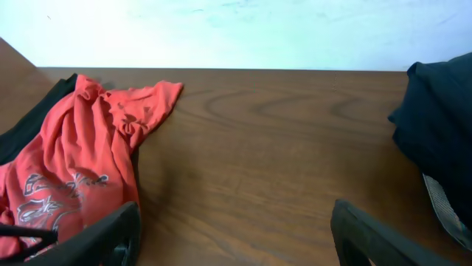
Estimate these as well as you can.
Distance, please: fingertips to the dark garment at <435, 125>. 10.5 in
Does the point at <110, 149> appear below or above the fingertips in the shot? above
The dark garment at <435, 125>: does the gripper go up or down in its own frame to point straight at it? down
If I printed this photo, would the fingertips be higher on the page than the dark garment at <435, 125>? no
